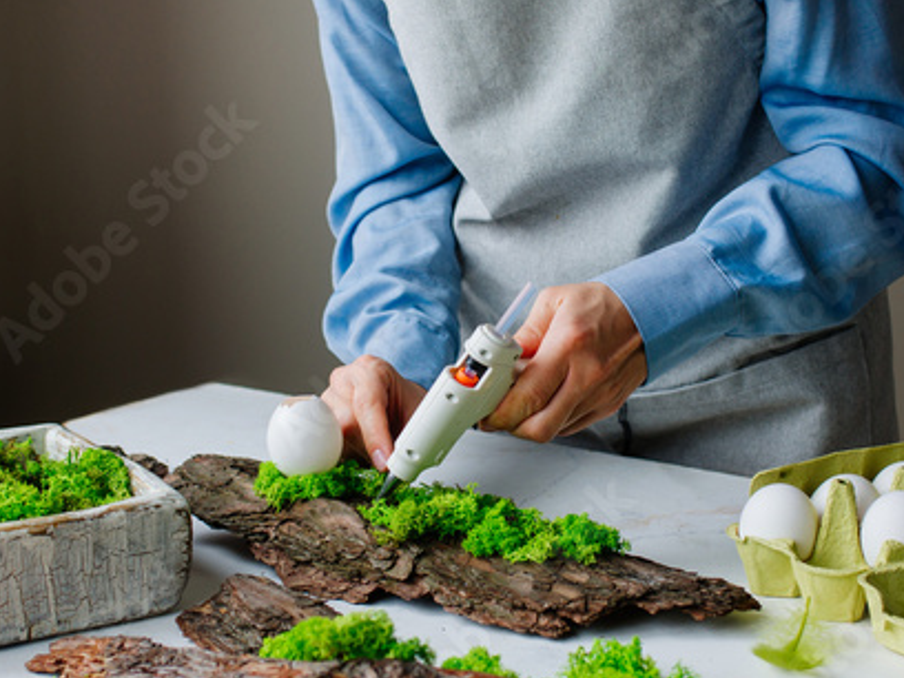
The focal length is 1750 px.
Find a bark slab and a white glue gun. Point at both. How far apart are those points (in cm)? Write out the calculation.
Bark slab: pixel (247, 614), depth: about 96.4 cm
White glue gun: pixel (459, 397), depth: about 105.7 cm
Difference in the image plane: about 16.6 cm
Depth difference = 105.7 - 96.4 = 9.3 cm
Total distance = sqrt(difference in the image plane^2 + depth difference^2) = sqrt(16.6^2 + 9.3^2) = 19.0 cm
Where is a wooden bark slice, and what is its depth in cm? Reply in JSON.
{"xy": [437, 568], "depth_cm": 99.7}
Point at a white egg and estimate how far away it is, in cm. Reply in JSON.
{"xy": [304, 437], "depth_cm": 108.2}
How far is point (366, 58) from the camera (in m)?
1.380
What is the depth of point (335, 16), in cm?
138.3
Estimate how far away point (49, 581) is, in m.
0.942
